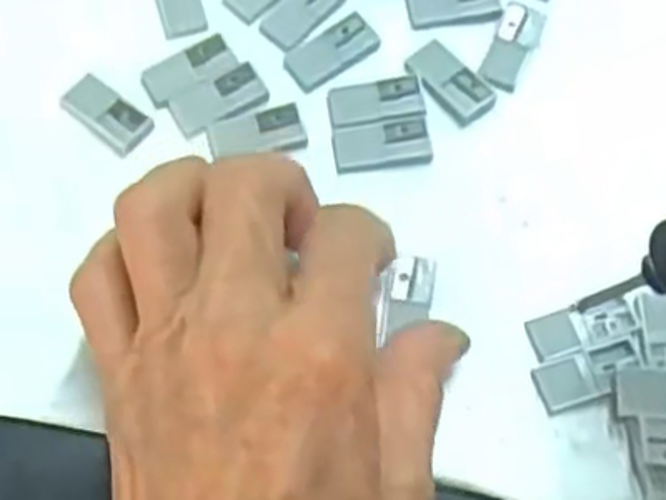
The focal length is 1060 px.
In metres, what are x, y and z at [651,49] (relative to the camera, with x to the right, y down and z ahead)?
(0.095, -0.060, 0.321)

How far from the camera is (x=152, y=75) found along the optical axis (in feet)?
1.03

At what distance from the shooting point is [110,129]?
30.5 centimetres

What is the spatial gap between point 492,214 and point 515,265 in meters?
0.02

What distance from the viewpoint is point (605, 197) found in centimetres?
30.5

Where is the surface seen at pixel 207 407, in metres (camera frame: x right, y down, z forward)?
(-0.026, 0.032, 0.214)

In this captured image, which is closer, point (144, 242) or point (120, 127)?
point (144, 242)

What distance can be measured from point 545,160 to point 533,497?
10.0 centimetres

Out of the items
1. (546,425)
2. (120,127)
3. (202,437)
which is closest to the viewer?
(202,437)

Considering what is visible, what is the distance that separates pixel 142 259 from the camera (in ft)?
0.76

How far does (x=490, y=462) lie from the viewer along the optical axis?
0.27m

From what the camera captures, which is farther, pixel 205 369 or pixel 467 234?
pixel 467 234

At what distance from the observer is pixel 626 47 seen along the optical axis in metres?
0.32

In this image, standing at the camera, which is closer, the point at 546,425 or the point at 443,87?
the point at 546,425

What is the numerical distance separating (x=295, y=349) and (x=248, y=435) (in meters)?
0.02

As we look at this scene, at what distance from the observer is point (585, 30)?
1.070 feet

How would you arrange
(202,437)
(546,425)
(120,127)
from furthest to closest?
1. (120,127)
2. (546,425)
3. (202,437)

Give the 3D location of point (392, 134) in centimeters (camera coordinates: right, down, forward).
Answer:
(1.7, -3.4, 30.9)

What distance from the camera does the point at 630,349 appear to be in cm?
28.4

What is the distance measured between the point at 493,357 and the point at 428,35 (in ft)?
0.34

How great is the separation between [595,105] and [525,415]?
98mm

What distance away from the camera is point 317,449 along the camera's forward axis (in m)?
0.21

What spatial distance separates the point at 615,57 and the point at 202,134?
4.93 inches
